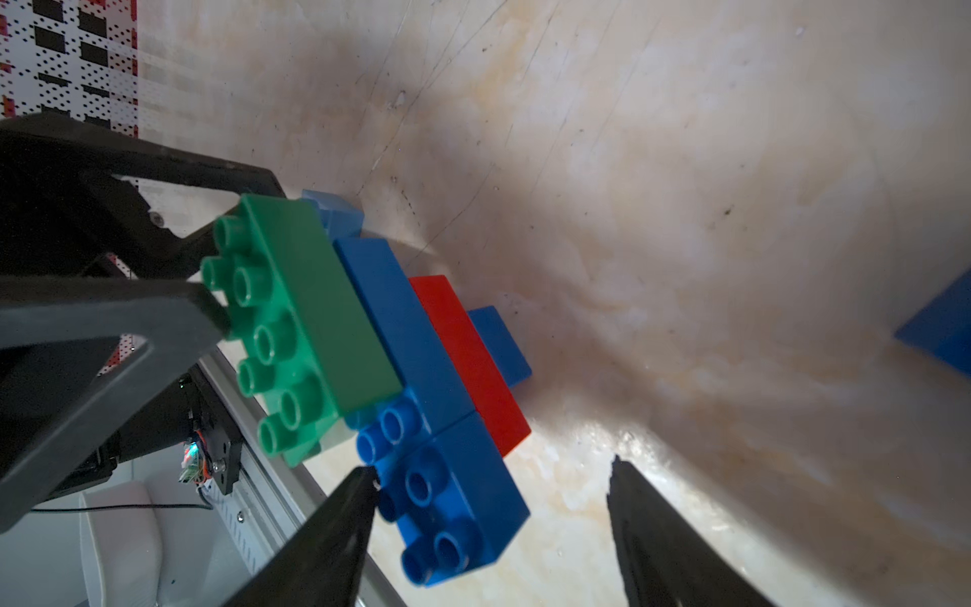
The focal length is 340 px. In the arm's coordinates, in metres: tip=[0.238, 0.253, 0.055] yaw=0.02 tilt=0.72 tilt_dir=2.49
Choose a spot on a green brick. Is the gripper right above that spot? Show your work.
Green brick: at (318, 367)
Going straight down, the gripper lands at: (490, 493)
Error right in the image: about -0.029 m
Error up in the image: about 0.036 m
Image right, in the arm's axes = (cos(yaw), sin(yaw)) = (cos(0.02), sin(0.02)) = (1.000, 0.020)
Image up, in the arm's axes = (-sin(yaw), cos(yaw)) = (-0.020, 1.000)
Move = error right * image right + error up * image up = -0.029 * (1.000, 0.020) + 0.036 * (-0.020, 1.000) = (-0.030, 0.035) m
New position = tip + move = (0.238, 0.253) + (-0.030, 0.035) = (0.208, 0.288) m
Length of the move = sqrt((-0.030)^2 + 0.035^2) = 0.046 m
Lined up (within 0.02 m)? 0.046 >= 0.02, so no
